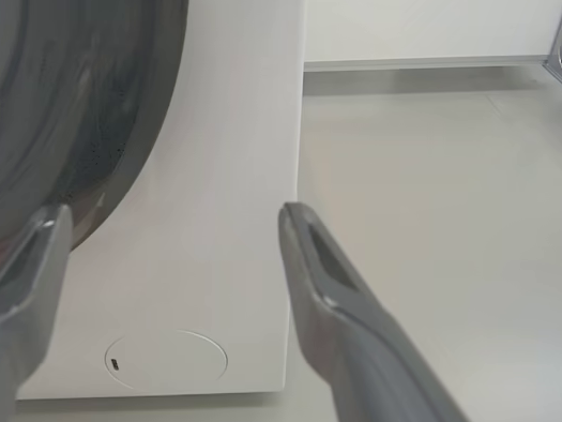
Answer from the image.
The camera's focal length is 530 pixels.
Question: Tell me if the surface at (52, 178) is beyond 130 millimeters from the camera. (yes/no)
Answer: yes

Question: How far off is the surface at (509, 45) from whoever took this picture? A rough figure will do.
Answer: 986 millimeters

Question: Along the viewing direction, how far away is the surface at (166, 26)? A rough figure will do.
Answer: 262 millimeters

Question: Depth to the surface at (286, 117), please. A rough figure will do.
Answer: 335 millimeters

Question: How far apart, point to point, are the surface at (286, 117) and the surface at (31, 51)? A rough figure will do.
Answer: 156 millimeters

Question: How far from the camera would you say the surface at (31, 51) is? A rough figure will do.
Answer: 268 millimeters

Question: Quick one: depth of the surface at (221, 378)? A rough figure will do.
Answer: 500 millimeters

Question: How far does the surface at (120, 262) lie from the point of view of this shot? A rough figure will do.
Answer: 389 millimeters

